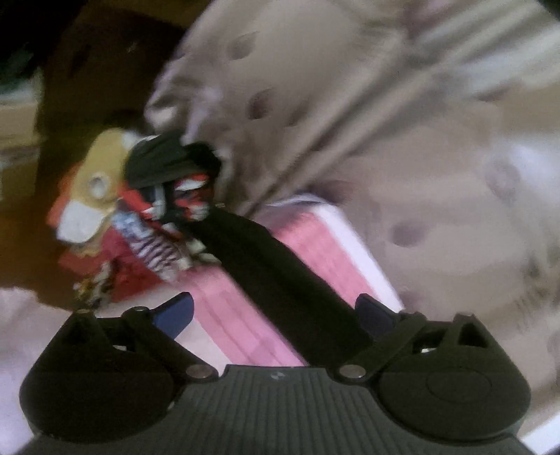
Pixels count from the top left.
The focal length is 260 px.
**Question:** What's the range from the camera to the spot at pixel [180, 240]?
**Answer:** About 559 millimeters from the camera.

**Question:** What's the distance from my viewpoint to the spot at pixel [140, 178]?
**Answer:** Its depth is about 487 millimeters.

**Question:** From the spot at pixel [163, 154], how far is the spot at pixel [93, 327]?
**Answer:** Somewhere around 530 millimeters.

**Question:** If you stretched a string from the spot at pixel [152, 339] straight to the spot at pixel [199, 56], how long would it be?
**Answer:** It comes to 591 millimeters.

**Question:** Taking 240 millimeters as the threshold, is the spot at pixel [163, 154] beyond it from the camera? (yes/no)
**Answer:** yes

**Question:** Give an estimate of the distance between the spot at pixel [140, 178] and the spot at pixel [180, 240].
**Answer:** I'd say 164 millimeters.

**Question:** What's the range from the camera to the spot at pixel [199, 56]?
**Answer:** 466 millimeters from the camera.

